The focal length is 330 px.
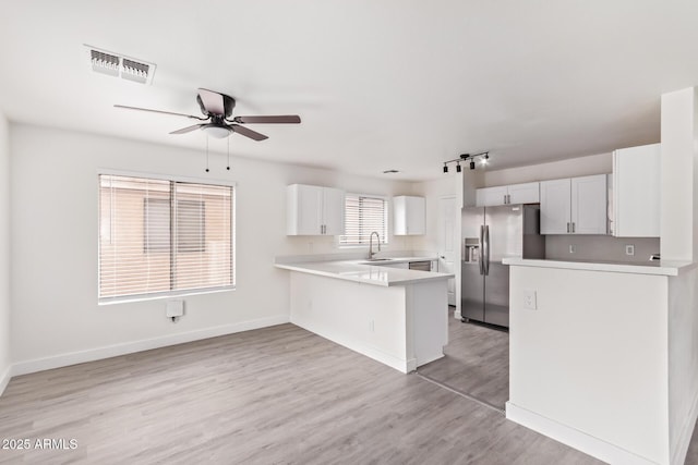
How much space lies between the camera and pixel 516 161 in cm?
496

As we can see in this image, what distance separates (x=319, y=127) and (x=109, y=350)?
3.41 m

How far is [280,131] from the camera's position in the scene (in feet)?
11.5

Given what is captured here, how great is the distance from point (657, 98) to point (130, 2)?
12.0 feet

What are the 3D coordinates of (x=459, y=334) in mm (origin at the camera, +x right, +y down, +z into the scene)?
(1517, 1405, 4527)

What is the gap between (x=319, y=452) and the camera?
2092mm

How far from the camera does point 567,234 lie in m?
4.75

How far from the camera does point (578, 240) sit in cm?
474

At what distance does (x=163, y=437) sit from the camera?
2.25m

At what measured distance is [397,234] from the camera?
667cm

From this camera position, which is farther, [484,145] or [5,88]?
[484,145]

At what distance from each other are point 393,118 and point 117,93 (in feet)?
7.51

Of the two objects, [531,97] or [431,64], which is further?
[531,97]

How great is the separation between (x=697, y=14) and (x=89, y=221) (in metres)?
5.07

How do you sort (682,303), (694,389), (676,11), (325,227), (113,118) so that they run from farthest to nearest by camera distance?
(325,227)
(113,118)
(694,389)
(682,303)
(676,11)

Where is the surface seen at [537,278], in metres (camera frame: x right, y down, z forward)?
(1.33, 0.32, 2.34)

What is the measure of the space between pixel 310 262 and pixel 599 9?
4497 millimetres

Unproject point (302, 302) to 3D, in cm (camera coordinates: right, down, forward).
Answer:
(-69, 104, 494)

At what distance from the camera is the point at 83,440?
2227 millimetres

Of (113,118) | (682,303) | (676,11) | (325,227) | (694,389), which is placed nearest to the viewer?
(676,11)

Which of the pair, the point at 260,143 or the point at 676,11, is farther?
the point at 260,143

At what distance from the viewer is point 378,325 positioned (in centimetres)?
362

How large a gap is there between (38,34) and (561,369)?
372cm
